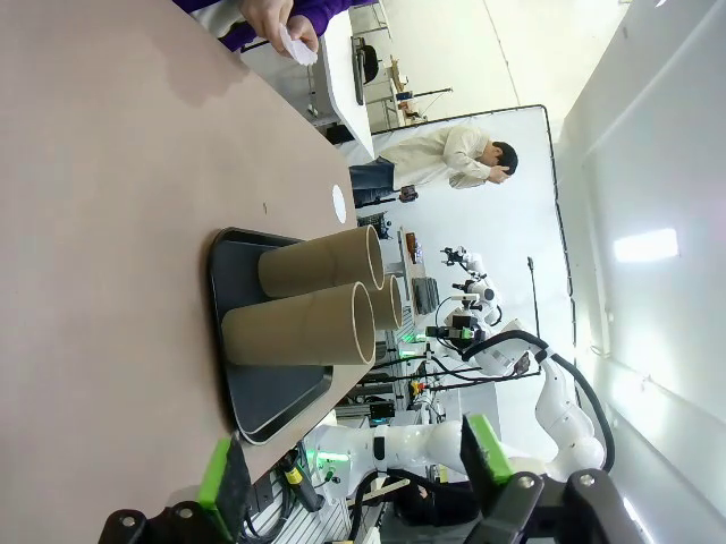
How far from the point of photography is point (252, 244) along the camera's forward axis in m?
0.537

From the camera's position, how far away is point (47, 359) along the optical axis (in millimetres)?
217

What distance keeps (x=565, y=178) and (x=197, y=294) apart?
402.1cm

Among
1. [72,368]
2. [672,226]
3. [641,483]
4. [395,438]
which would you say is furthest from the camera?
[641,483]

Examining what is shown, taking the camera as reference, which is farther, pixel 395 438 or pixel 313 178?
pixel 395 438

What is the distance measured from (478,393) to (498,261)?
58.09 inches

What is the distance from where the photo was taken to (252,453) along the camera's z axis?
441 mm

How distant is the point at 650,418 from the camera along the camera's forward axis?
2.387 meters

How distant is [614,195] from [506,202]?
98.0 centimetres

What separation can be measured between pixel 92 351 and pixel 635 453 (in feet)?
11.777

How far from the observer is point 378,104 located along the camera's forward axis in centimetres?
380.6

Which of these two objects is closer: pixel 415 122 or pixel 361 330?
pixel 361 330

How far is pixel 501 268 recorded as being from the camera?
3498 millimetres

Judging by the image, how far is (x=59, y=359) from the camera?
22.8cm

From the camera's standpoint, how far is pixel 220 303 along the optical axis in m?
0.444

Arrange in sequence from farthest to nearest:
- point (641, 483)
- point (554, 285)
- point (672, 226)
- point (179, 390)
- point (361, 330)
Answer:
point (554, 285)
point (641, 483)
point (672, 226)
point (361, 330)
point (179, 390)

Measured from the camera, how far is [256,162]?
0.589m

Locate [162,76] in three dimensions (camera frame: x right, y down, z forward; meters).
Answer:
(-0.207, -0.220, 0.371)

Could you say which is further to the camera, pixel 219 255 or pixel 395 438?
pixel 395 438

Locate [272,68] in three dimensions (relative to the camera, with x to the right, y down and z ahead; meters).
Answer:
(-0.589, -1.511, 2.625)

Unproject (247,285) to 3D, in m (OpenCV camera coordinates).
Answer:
(-0.137, 0.005, 0.513)

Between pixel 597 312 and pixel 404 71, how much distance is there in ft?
10.056

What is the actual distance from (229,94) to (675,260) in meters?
2.798
